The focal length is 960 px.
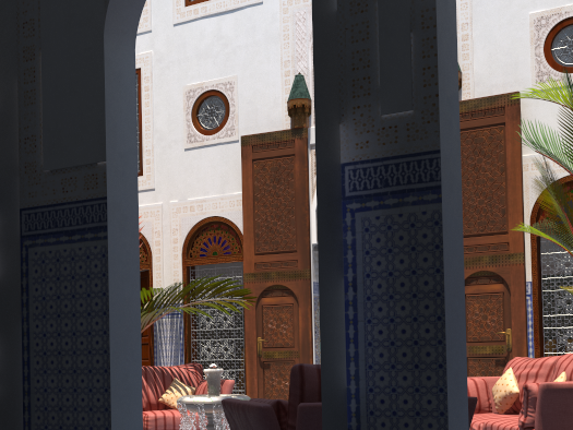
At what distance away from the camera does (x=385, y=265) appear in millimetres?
2427

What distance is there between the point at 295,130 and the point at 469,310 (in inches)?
79.6

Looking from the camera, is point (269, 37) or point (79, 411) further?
point (269, 37)

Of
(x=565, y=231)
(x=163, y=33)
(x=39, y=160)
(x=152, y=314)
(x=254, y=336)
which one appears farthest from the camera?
(x=163, y=33)

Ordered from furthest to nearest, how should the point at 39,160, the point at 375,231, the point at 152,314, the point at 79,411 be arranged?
the point at 152,314 → the point at 39,160 → the point at 79,411 → the point at 375,231

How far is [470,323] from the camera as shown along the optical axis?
22.9 ft

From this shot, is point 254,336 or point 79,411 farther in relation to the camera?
point 254,336

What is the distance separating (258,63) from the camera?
814 cm

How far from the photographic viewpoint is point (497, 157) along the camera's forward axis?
7.04 meters

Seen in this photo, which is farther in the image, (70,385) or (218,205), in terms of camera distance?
(218,205)

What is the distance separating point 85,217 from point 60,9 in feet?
2.18

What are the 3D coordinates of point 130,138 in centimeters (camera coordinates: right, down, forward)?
(-46, -22, 281)

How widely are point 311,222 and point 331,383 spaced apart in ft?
17.7

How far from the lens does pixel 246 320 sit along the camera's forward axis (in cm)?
777

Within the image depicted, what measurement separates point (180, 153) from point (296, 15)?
59.1 inches

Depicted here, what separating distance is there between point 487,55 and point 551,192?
60.2 inches

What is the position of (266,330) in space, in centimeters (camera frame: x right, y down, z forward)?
(-16, 93, 770)

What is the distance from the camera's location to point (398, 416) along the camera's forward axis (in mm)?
2360

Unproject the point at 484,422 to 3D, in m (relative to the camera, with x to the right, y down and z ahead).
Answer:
(1.13, 1.19, 5.51)

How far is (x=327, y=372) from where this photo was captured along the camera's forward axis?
2.34 meters

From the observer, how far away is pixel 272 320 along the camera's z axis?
769 centimetres

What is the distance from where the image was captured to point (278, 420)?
344 centimetres

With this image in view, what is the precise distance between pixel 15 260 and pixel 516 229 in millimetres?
4147
